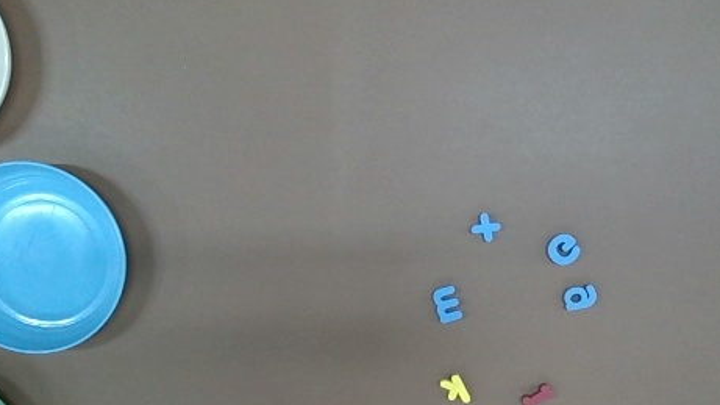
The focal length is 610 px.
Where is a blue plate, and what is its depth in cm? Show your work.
Position in the image: (32, 244)
Edges: (33, 163), (33, 352)
Size in the image = 352 - 163 = 189 px
Actual size ≈ 19.6 cm
Depth = focal length · actual size / size in the image = 610 · 19.6 / 189 = 63.3 cm
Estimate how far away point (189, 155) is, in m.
0.62
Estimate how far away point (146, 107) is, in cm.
61.3
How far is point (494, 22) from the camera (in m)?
0.60
